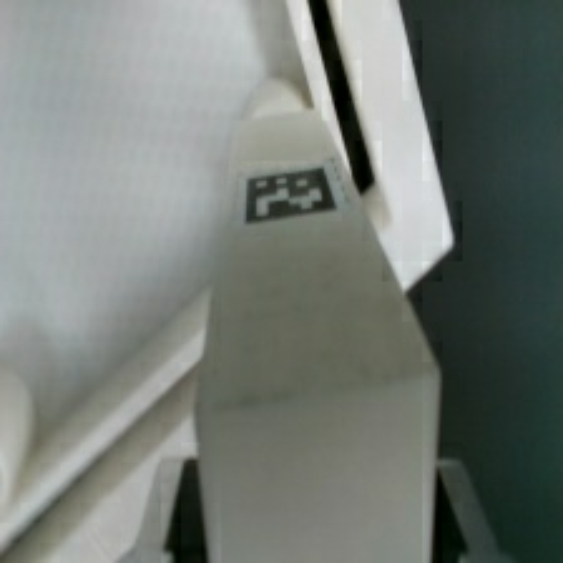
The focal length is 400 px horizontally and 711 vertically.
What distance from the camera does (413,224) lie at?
0.542 ft

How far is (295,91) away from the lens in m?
0.170

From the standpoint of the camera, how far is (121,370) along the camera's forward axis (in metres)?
0.199

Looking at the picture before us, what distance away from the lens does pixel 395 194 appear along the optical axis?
0.161 metres

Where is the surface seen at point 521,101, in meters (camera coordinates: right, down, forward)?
(0.109, -0.046, 0.185)

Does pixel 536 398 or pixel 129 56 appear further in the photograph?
pixel 536 398

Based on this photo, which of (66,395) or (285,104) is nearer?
(285,104)

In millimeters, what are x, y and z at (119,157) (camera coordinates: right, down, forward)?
(-75, -30, 179)

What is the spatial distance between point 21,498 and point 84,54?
0.123 metres

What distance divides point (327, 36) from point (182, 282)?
0.095 m

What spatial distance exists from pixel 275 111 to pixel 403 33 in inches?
2.03

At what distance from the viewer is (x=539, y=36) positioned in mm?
178

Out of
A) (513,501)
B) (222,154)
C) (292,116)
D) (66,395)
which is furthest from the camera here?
(513,501)

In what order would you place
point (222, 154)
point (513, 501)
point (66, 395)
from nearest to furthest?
1. point (222, 154)
2. point (66, 395)
3. point (513, 501)

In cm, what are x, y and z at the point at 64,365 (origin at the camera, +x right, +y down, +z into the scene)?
(-11.3, 2.5, 20.3)

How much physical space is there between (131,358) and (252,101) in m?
0.095

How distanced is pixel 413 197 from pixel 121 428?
0.143 meters

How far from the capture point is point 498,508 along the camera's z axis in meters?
0.246

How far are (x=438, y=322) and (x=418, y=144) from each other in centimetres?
7.6

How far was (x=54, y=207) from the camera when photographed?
0.601 ft

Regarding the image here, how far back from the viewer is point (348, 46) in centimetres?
14.6

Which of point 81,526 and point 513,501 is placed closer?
point 81,526

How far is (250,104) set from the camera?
172mm
